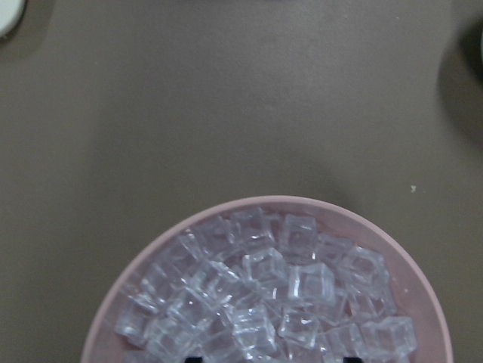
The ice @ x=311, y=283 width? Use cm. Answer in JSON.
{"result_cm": 2.8}
